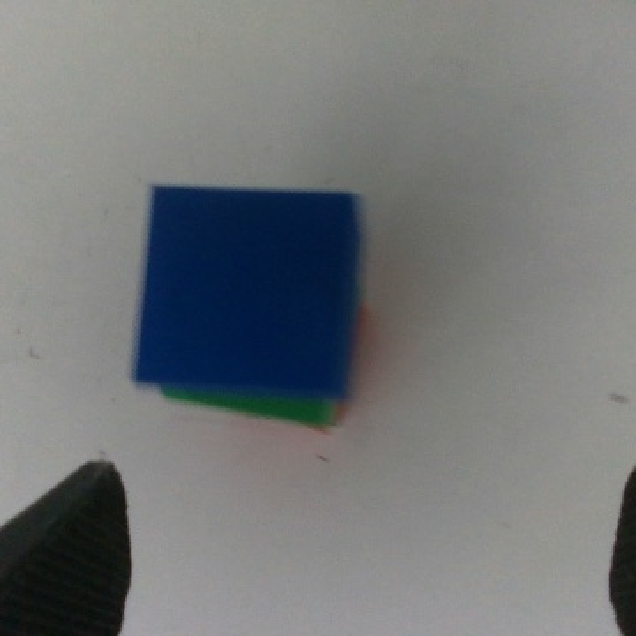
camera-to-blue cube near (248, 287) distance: 19.5 cm
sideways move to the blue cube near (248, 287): 2.5 cm left
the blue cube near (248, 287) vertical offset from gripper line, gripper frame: 1.2 cm up
